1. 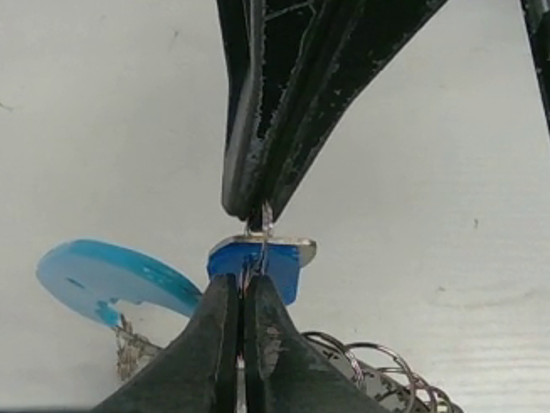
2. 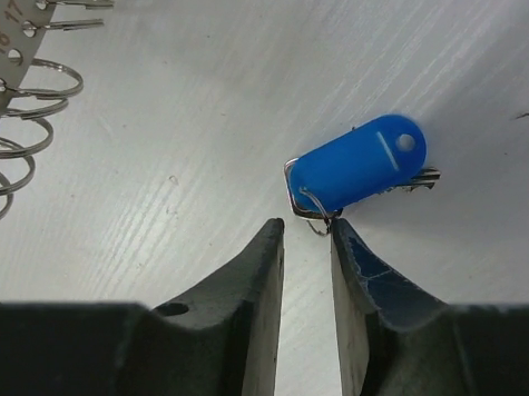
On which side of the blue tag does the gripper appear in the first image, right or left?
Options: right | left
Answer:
right
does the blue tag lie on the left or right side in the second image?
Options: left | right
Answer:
right
